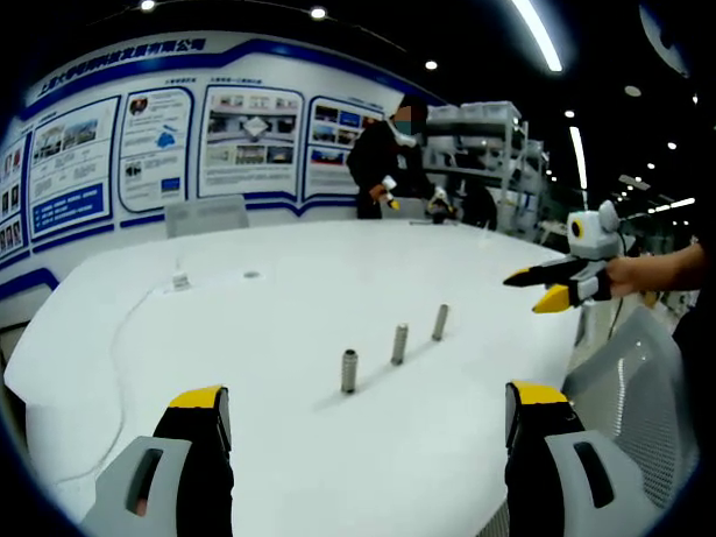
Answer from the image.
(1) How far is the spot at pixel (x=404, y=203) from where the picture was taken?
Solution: Depth: 1.60 metres.
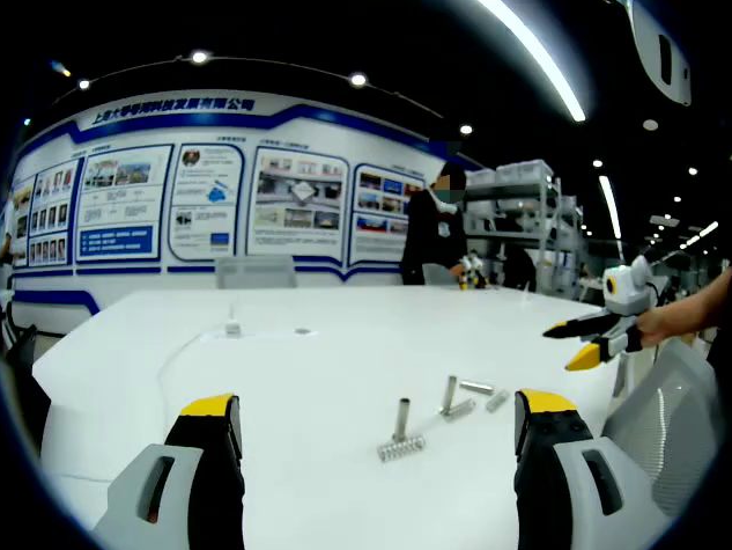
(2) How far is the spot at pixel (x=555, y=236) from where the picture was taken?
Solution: Depth: 2.24 metres.
